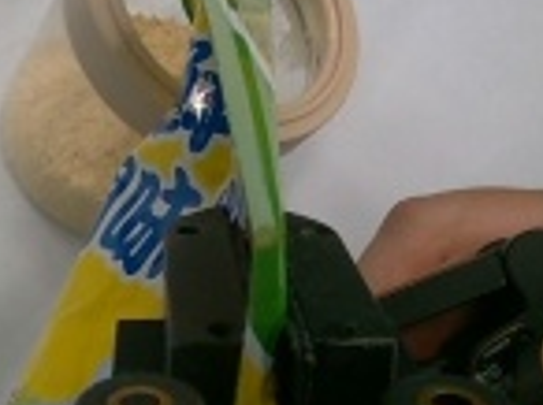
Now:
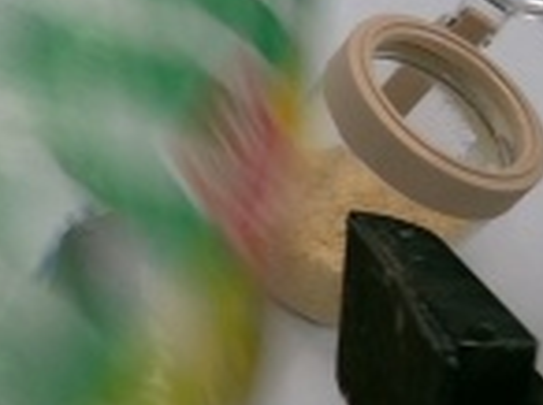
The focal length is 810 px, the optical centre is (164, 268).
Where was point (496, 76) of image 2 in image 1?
out of view
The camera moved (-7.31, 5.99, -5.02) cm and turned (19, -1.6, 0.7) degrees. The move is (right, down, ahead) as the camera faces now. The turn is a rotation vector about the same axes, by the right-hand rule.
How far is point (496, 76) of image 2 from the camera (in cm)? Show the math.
Match in image 1: out of view, so can't triangulate
Depth by eye: about 29.2 cm
